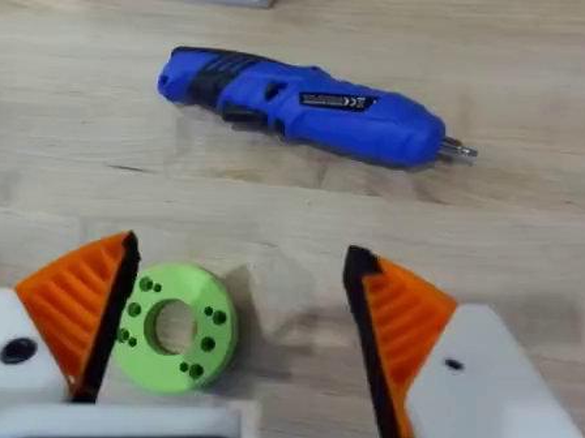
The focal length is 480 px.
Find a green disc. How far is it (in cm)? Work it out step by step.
Location: (166, 372)
Edges: (160, 391), (198, 268)
Size in pixels = √((198 - 160)² + (391 - 268)²) = 129 px
Actual size ≈ 8.5 cm
Depth = focal length · actual size / size in pixels = 480 · 8.5 / 129 = 31.6 cm
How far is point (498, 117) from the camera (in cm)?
33.4
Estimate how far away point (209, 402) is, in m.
0.326
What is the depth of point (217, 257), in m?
0.347
